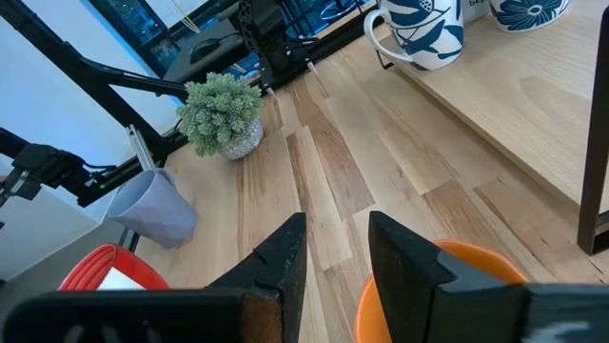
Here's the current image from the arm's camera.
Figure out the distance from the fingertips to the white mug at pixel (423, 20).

approx. 308 mm

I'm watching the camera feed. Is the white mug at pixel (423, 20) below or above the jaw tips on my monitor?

above

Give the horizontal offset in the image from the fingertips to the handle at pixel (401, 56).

108 mm right

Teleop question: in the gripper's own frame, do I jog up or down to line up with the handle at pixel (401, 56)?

up

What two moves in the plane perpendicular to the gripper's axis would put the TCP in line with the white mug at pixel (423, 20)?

111 mm right, 92 mm up

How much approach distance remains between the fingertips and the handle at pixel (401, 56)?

approx. 337 mm

